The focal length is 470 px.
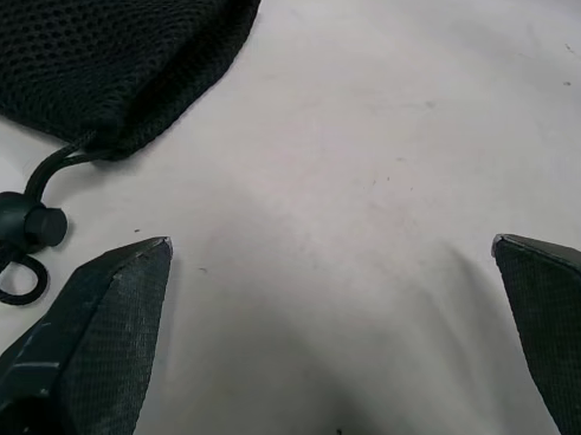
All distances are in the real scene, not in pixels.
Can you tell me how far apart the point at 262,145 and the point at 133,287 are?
0.064 metres

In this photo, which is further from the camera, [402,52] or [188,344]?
[402,52]

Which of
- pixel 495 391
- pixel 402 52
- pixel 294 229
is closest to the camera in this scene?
pixel 495 391

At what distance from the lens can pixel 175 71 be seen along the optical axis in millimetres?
145

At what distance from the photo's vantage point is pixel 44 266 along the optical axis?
10.7 centimetres

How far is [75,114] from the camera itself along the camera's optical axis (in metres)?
0.120

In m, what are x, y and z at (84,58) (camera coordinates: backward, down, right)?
(-0.134, -0.046, -0.060)

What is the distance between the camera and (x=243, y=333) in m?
0.100

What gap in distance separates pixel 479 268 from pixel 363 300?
0.030 metres

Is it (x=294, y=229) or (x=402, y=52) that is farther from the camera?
(x=402, y=52)

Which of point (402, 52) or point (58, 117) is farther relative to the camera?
point (402, 52)

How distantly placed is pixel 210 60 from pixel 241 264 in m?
0.077

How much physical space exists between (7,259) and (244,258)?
52 mm

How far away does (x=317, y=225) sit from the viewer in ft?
0.387

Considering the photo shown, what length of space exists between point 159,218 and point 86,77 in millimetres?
46

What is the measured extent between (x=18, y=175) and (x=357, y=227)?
9.1 centimetres

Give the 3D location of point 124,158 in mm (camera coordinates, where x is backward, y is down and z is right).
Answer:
(-128, -16, -46)

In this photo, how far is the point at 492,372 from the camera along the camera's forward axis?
3.73 inches

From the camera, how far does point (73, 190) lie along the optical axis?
12.1cm

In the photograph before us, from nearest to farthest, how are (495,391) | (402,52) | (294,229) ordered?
1. (495,391)
2. (294,229)
3. (402,52)

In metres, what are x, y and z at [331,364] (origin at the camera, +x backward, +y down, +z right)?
(-0.096, 0.030, 0.008)

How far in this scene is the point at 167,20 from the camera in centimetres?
14.2

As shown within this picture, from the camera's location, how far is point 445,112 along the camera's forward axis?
0.144 meters
